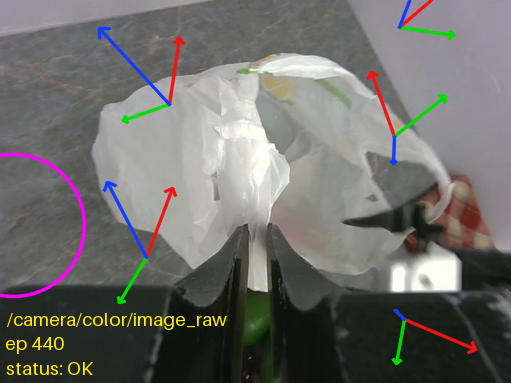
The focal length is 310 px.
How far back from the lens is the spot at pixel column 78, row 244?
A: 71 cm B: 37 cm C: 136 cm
B
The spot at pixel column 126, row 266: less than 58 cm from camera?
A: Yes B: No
A
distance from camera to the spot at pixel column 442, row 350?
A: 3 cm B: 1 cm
A
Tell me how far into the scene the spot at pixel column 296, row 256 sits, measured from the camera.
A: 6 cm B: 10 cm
B
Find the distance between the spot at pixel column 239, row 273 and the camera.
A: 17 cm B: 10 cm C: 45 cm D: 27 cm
B
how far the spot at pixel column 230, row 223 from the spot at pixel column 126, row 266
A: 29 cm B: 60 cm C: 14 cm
A
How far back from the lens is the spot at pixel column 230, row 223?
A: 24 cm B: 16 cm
B
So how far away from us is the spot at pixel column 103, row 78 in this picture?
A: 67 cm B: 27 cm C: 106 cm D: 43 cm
D
